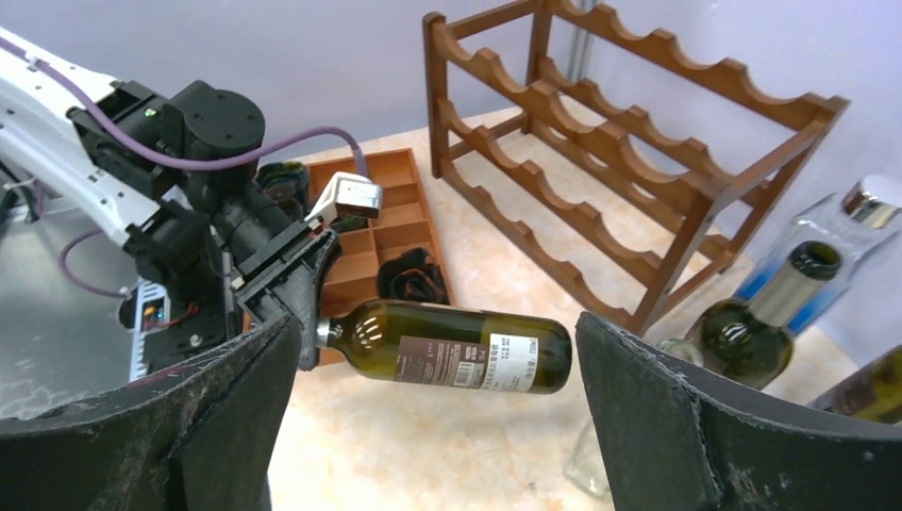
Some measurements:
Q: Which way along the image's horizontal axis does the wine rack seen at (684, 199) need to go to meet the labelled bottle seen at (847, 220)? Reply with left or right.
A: Right.
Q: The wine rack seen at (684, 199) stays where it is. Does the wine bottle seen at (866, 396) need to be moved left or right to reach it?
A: Left.
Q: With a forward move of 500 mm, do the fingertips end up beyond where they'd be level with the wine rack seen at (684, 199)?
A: Yes.
